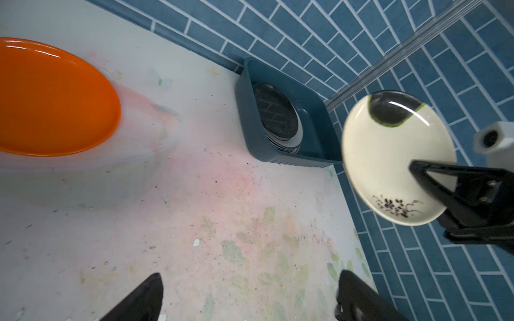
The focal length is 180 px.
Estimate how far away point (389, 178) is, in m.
0.22
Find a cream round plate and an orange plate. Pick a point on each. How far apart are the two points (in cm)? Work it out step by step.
Cream round plate: at (395, 132), depth ≈ 22.5 cm
Orange plate: at (59, 100), depth ≈ 23.4 cm
Difference in the image plane ≈ 43.1 cm
Depth difference = 23.4 − 22.5 = 0.9 cm
Distance = √(difference in the image plane² + depth difference²) = √(43.1² + 0.9²) = 43.1 cm
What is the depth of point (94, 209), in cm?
21.9
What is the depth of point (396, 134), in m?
0.23
